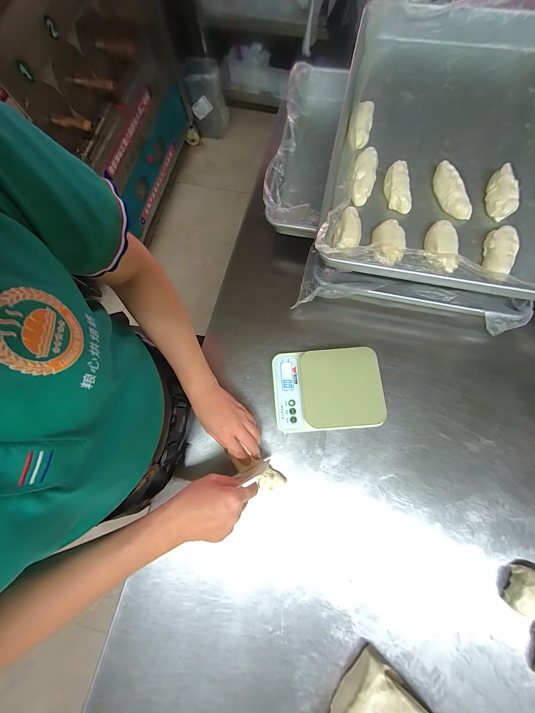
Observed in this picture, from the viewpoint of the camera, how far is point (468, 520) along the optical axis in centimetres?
42.8

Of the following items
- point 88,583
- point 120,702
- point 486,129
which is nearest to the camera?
point 88,583

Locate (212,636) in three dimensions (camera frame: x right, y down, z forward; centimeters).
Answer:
(-8.7, 44.4, 40.1)

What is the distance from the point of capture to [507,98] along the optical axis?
50.6cm

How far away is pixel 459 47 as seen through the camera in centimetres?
52.1

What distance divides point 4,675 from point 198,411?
69.59 inches

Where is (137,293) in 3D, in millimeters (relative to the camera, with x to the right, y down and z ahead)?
(-176, -85, 343)

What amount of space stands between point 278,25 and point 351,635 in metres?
2.45

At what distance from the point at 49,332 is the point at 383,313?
60.5 centimetres

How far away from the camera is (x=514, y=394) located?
473 millimetres

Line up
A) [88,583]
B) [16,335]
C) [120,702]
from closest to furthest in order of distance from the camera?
1. [16,335]
2. [88,583]
3. [120,702]

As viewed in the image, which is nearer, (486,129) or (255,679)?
(255,679)

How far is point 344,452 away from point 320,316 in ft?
1.15

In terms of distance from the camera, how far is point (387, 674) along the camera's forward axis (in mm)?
363

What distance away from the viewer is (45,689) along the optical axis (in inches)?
41.72

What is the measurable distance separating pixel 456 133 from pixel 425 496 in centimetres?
67.1

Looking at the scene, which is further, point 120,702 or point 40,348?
point 120,702

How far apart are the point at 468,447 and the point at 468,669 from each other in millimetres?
324

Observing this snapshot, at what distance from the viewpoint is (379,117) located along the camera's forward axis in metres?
0.51

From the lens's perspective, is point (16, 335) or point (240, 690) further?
point (240, 690)

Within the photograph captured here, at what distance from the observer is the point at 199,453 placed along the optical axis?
470 millimetres

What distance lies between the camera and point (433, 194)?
448mm

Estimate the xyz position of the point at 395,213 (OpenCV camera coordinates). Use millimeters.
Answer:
(228, -255, 450)
